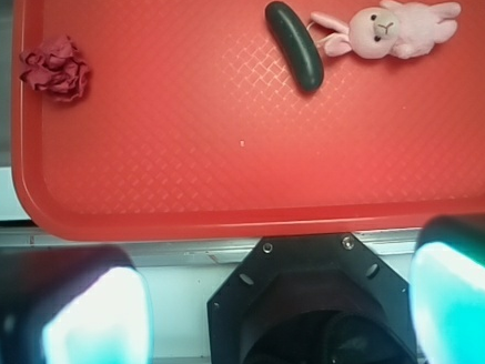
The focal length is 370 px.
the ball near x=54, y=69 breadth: 46 millimeters.
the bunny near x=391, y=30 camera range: 262 millimeters.
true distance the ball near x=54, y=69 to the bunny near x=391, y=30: 256 millimeters.
